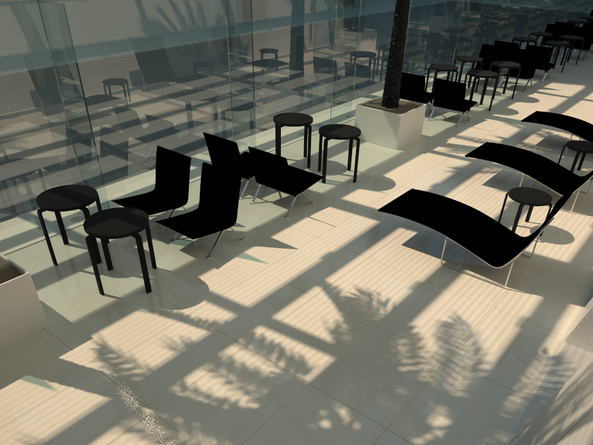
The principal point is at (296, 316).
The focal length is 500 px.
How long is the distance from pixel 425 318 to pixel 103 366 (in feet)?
10.9

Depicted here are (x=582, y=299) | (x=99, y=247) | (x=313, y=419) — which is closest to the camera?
(x=313, y=419)

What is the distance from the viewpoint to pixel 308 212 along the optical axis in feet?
24.5

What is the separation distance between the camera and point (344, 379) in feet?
15.4

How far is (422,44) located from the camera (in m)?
11.4

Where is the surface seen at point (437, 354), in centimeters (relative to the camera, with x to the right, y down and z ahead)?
(139, 37, 499)

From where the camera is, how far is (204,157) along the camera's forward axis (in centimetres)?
826

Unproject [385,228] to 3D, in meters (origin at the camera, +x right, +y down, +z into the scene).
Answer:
(1.25, -1.24, 7.10)

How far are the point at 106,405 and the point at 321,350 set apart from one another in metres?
2.04

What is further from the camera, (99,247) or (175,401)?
(99,247)

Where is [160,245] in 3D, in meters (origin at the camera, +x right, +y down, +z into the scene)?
(-1.78, -0.93, 6.60)

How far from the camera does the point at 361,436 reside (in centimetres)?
416

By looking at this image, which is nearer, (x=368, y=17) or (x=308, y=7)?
(x=308, y=7)

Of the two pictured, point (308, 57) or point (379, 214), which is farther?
point (308, 57)

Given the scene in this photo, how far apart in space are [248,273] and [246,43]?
3.79 m

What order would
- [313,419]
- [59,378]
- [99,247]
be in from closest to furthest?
[313,419] → [59,378] → [99,247]

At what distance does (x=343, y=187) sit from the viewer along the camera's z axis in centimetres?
821

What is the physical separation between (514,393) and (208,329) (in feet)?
9.89

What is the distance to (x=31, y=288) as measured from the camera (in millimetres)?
4923

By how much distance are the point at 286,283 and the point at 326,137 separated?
3.16 m

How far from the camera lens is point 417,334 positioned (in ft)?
17.2

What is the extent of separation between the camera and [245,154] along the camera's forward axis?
8.37 metres

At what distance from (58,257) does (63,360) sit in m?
2.04
